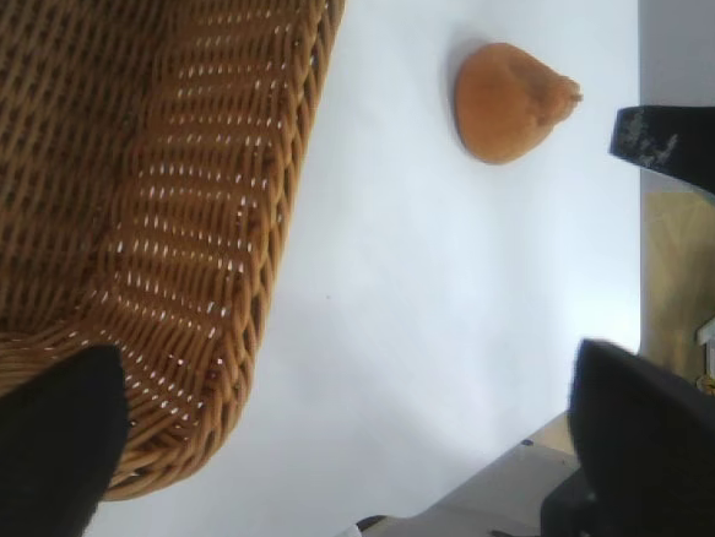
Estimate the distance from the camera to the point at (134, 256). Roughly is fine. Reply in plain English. Approximately 26 cm.
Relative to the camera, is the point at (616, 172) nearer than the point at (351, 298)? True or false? False
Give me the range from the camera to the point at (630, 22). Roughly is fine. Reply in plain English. About 64 cm.
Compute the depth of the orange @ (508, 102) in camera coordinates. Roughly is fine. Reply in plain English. Roughly 42 cm from the viewpoint.
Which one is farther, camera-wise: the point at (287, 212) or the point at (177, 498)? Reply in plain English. The more distant is the point at (177, 498).
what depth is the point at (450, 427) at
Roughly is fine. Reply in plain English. Looks like 48 cm.
